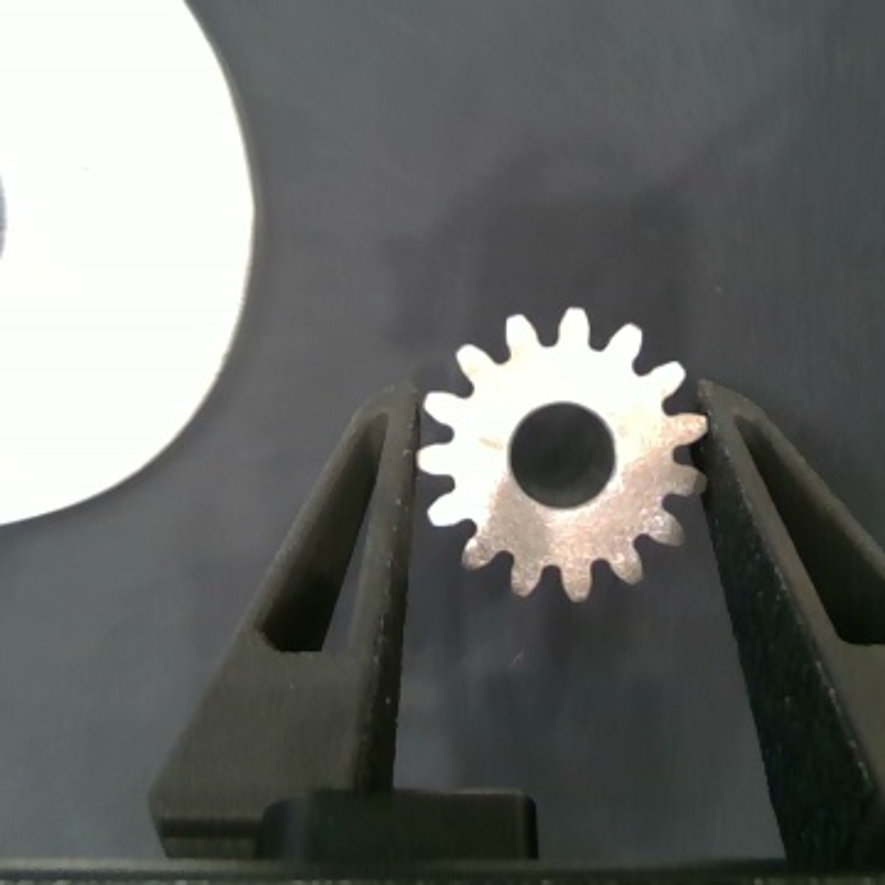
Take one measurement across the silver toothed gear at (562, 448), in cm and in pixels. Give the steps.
True size: about 3.5 cm
Edge pixels: (551, 563), (576, 311)
Apparent size = sqrt((576 - 551)^2 + (563 - 311)^2) = 253 px
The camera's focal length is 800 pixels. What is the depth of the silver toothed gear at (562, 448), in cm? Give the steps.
Distance = focal length * true size / apparent size = 800 * 3.5 / 253 = 11.1 cm
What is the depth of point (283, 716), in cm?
7.0
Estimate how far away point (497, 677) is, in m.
0.18
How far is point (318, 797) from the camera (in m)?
0.06
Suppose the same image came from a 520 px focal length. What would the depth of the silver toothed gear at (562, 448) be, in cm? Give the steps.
Distance = focal length * true size / apparent size = 520 * 3.5 / 253 = 7.2 cm
